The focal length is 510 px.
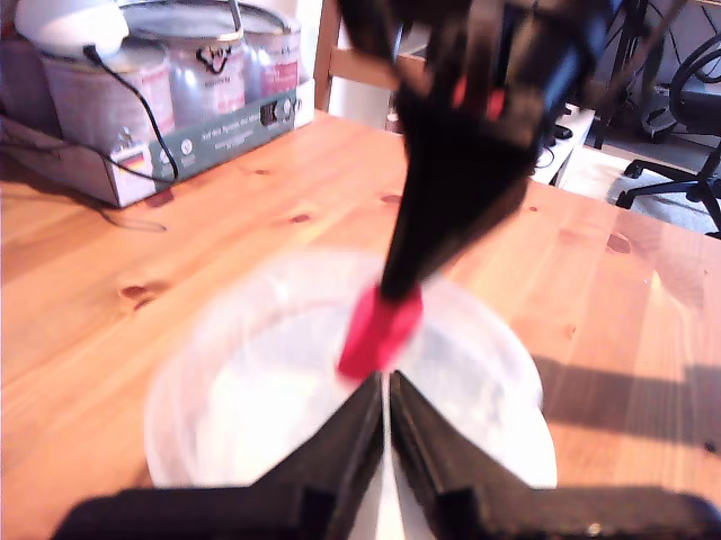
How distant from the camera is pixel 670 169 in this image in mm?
2348

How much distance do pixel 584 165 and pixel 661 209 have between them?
471 millimetres

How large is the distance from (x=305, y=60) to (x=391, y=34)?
422mm

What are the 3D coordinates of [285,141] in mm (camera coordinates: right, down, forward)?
(-109, -174, 637)

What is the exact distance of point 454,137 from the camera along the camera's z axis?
0.21 m

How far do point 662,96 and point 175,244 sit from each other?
10.243 ft

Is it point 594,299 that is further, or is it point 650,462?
point 594,299

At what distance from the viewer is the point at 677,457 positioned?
0.33 meters

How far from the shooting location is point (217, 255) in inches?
17.36

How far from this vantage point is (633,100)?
299.8cm

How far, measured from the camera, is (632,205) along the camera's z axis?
7.865 ft

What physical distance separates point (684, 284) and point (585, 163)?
8.083ft

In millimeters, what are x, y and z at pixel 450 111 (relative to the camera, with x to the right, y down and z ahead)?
(31, -68, 206)

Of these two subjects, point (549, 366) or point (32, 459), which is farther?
point (549, 366)

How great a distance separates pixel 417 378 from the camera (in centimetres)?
34.5

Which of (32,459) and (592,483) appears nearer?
(32,459)

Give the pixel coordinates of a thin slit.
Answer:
(385, 392)

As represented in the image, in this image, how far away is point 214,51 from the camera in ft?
1.65
